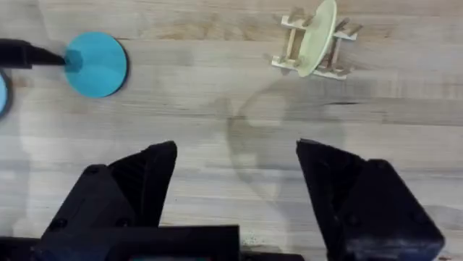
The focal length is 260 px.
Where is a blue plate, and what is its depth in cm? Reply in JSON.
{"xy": [95, 68], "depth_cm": 47.4}
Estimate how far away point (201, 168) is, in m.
0.481
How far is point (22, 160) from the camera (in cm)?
49.9
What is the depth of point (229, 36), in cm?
46.1
